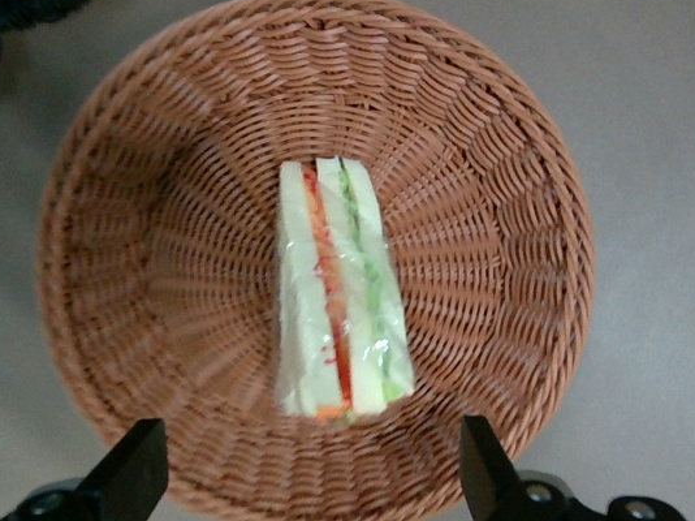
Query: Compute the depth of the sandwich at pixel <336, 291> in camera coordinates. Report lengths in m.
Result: 0.233 m.
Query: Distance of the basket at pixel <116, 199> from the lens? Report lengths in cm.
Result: That's 29.2 cm.
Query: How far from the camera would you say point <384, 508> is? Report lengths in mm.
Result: Close to 280 mm.
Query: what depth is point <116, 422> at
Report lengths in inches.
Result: It's 11.1 in away.
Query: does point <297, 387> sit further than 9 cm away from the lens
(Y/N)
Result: Y
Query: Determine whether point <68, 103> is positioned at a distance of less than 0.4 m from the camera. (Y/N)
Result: Y
